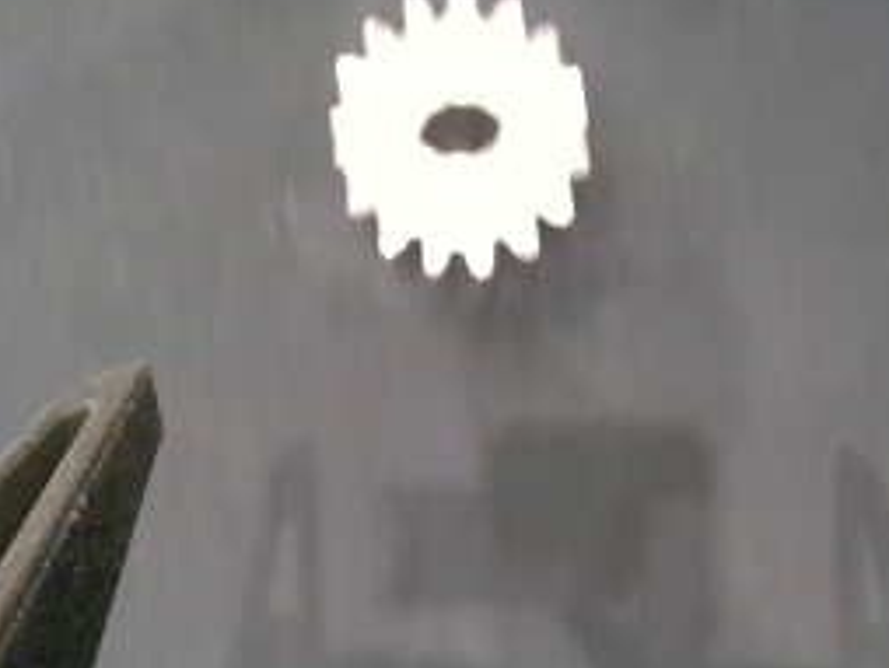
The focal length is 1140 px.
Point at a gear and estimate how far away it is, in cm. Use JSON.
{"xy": [460, 120], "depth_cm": 19.4}
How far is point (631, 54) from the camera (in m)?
0.212
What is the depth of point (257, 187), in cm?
21.2
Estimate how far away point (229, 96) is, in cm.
21.2
